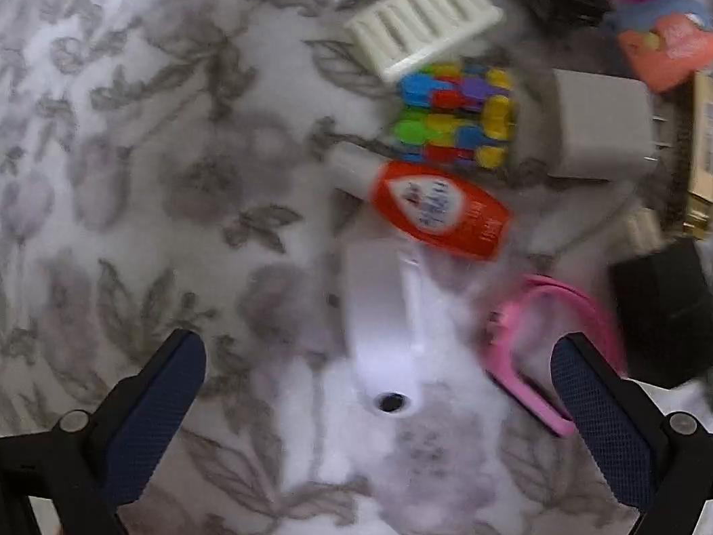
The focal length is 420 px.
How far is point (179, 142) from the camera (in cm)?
18.6
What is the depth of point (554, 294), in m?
0.15
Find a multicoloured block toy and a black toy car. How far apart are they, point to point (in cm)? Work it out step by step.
Multicoloured block toy: pixel (455, 120), depth ≈ 14.3 cm
Black toy car: pixel (564, 0), depth ≈ 14.4 cm
Difference across the image ≈ 7.5 cm
Depth difference = 14.4 - 14.3 = 0.1 cm
Total distance = √(difference across the image² + depth difference²) = √(7.5² + 0.1²) = 7.5 cm
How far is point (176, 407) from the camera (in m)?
0.08
